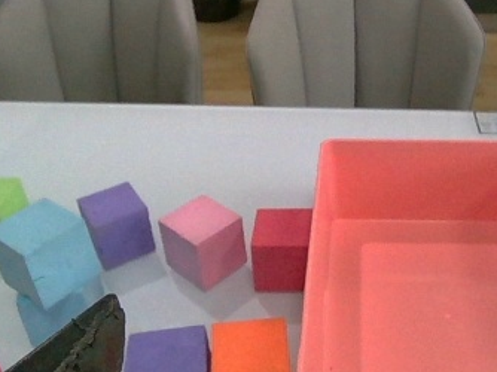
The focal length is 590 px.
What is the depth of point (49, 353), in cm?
8.2
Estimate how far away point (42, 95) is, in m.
1.251
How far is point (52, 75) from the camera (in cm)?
125.5
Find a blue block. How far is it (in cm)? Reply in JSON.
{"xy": [43, 249], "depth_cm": 48.7}
